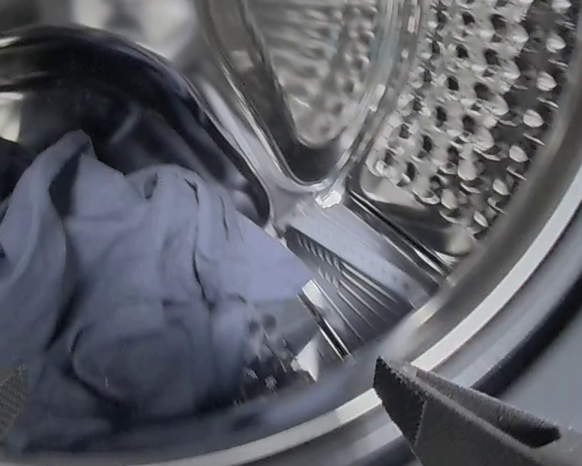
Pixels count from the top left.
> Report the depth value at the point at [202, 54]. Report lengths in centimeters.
It's roughly 22.9cm from the lens.
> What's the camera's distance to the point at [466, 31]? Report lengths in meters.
The depth is 0.265m.
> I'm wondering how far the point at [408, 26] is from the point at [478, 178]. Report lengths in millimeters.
Close to 156mm.
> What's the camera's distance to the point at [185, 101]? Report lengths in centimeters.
Maybe 24.5cm.
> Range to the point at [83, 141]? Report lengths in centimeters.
Roughly 19.4cm.
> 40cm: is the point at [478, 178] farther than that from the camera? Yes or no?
no
